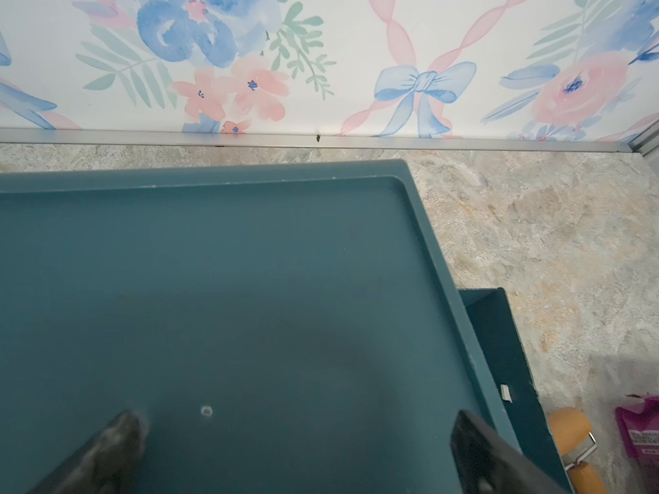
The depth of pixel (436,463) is 11.0 cm.
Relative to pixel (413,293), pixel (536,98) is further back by 38.9 cm.
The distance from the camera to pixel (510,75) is 47.6 cm.
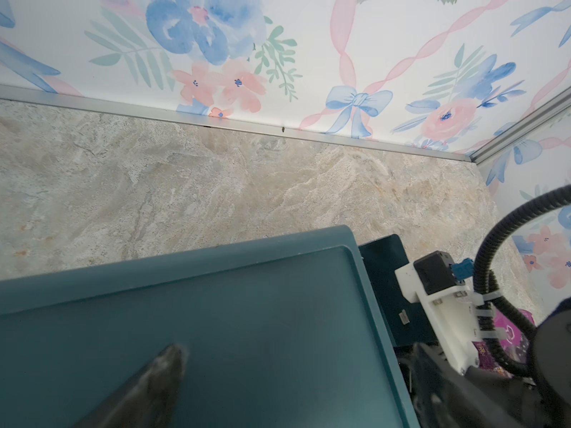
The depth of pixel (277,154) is 43.7 cm.
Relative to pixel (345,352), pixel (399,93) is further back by 35.0 cm.
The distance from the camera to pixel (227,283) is 11.3 cm.
